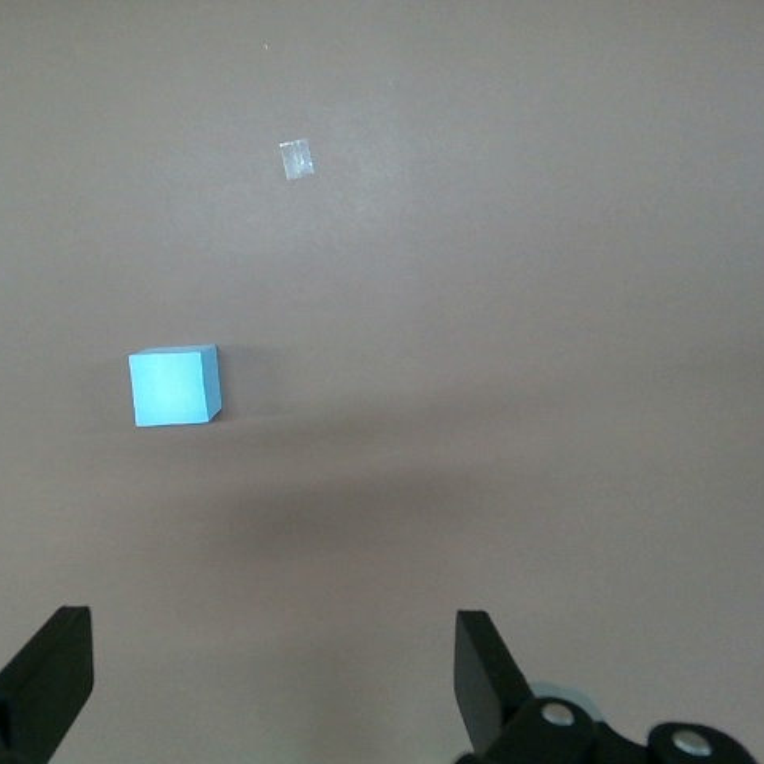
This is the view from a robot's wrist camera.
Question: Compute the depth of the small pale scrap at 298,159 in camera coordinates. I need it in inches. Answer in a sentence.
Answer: The z-distance from the camera to the small pale scrap at 298,159 is 20.5 in.

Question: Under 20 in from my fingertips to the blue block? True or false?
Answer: True.

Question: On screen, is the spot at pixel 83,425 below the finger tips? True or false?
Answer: False.

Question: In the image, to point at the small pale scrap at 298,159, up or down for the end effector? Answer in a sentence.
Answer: Seen from the hand camera, aiming at the small pale scrap at 298,159 calls for a shift up.

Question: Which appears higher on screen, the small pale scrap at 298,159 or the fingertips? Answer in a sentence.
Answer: The small pale scrap at 298,159 is higher in the photo.

